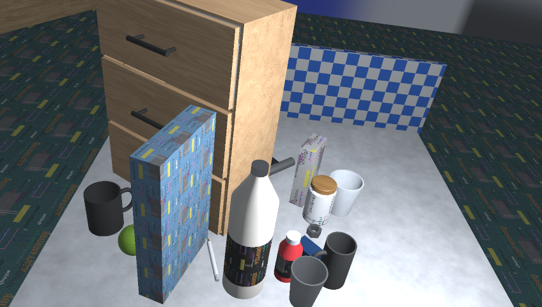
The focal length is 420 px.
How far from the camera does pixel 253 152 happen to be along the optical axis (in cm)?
93.8

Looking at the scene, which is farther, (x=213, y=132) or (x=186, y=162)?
(x=213, y=132)

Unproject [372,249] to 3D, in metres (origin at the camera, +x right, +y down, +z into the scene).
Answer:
(0.246, 0.234, 1.016)

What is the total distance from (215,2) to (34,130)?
212.7cm

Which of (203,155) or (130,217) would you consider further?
(130,217)

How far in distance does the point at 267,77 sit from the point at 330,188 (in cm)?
31.9

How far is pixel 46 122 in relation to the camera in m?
2.55

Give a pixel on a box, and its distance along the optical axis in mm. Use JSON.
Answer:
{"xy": [172, 199], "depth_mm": 708}

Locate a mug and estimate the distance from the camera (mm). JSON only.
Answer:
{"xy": [107, 212], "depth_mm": 903}

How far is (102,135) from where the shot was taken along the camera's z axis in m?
2.52

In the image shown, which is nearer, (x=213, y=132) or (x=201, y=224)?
(x=213, y=132)

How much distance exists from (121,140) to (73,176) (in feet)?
4.40

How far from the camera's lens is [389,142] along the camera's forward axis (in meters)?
1.45

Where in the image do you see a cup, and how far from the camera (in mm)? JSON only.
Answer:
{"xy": [345, 196], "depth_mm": 1043}

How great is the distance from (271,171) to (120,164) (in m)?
0.40

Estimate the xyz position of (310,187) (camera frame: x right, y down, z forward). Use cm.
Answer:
(9.6, 8.3, 102.0)

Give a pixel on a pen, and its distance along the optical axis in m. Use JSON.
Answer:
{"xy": [213, 261], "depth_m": 0.910}

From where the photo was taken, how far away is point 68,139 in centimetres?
243.6

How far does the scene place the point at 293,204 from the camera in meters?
1.11

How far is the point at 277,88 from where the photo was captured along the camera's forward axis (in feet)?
2.98

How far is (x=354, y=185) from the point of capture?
43.38 inches
